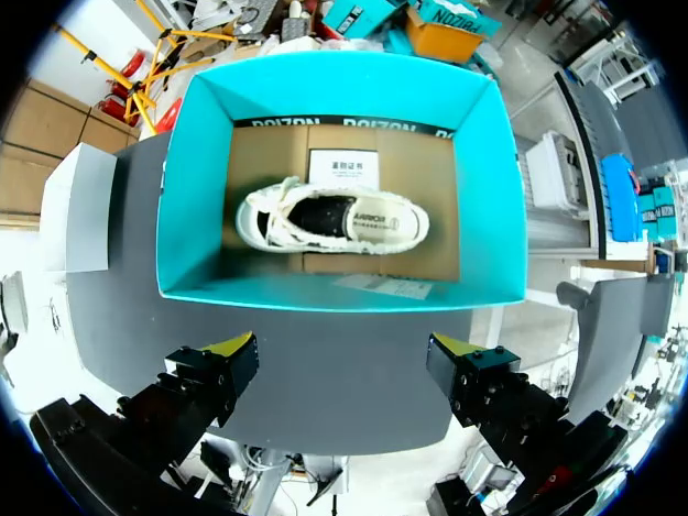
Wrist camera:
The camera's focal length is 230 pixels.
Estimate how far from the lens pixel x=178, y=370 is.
2.4 in.
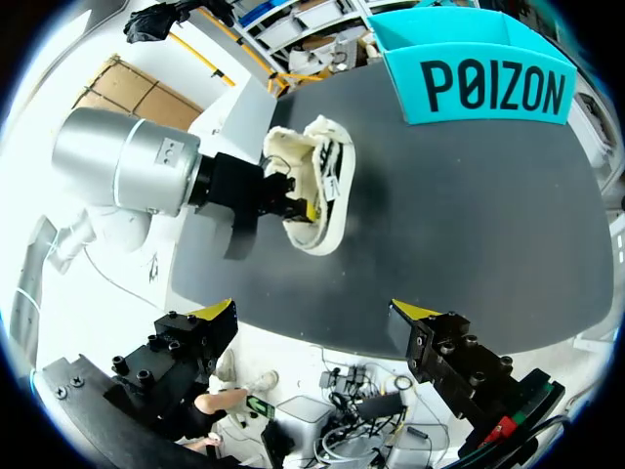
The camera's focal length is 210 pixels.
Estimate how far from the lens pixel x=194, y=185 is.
7.2 in.
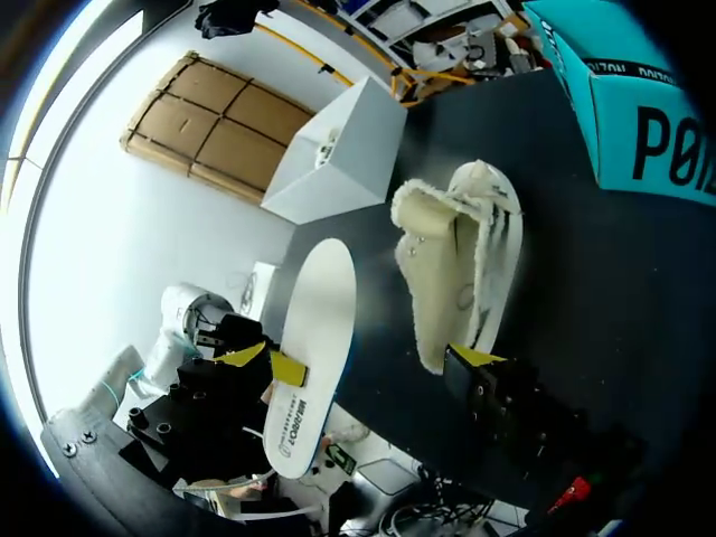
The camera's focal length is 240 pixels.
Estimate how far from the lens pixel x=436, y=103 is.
16.9 in.
